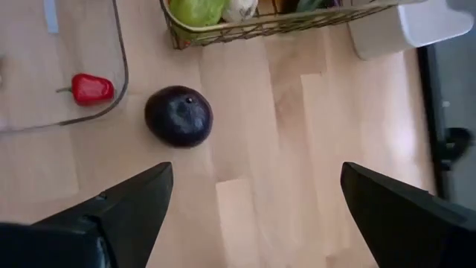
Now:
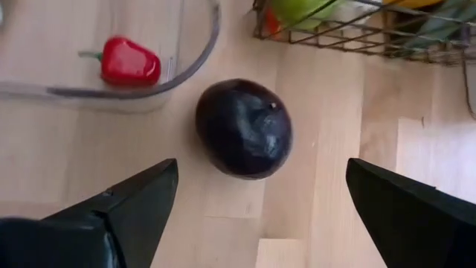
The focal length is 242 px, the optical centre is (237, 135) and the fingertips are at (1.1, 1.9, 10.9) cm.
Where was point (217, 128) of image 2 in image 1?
[159, 122]
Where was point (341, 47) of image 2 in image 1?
[243, 37]
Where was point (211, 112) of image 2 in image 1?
[153, 112]
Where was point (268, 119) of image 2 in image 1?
[190, 109]
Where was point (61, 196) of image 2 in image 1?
[77, 188]
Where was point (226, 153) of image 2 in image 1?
[169, 137]
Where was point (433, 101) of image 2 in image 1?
[326, 55]
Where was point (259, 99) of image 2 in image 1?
[182, 98]
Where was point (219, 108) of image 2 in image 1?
[158, 109]
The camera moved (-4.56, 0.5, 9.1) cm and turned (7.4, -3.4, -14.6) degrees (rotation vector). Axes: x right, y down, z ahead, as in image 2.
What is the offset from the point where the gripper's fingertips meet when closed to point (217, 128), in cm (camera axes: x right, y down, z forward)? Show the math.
In image 1: (159, 122)
Lens distortion: small
With the camera's turn undone = (159, 122) rotated by (-7.4, 3.4, 14.6) degrees = (176, 136)
Disparity in x = 176 - 217 = -41 px
Pixels from centre = 176 - 237 = -61 px
Depth = (focal length * move right - pixels from centre * move ahead) / disparity = (242 * (-4.56) - (-61) * 9.1) / (-41) = (-1103.52 - (-555.1)) / (-41) = -548.42 / (-41) = 13.4 cm
Right of the camera = (x - centre x) * depth / focal length = (217 - 237) * 13.4 / 242 = -1.1 cm
Down from the camera = (y - centre y) * depth / focal length = (128 - 135) * 13.4 / 242 = -0.4 cm
Offset = (right, down, depth) - fingertips = (-1.1, -0.4, 13.4) - (1.1, 1.9, 10.9) = (-2.2, -2.3, 2.5) cm
Between the fingers? no
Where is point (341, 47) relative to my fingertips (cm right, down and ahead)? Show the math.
In image 1: (243, 37)
Lens distortion: small
With the camera's turn undone = (243, 37) rotated by (-7.4, 3.4, 14.6) degrees = (277, 77)
Disparity in x = 277 - 341 = -64 px
Pixels from centre = 277 - 237 = 40 px
Depth = (focal length * move right - pixels from centre * move ahead) / disparity = (242 * (-4.56) - 40 * 9.1) / (-64) = (-1103.52 - 364) / (-64) = -1467.52 / (-64) = 22.9 cm
Right of the camera ~ 10.0 cm
Down from the camera ~ -8.4 cm
Offset = (right, down, depth) - fingertips = (10.0, -8.4, 22.9) - (1.1, 1.9, 10.9) = (8.9, -10.3, 12.0) cm
Between the fingers? no
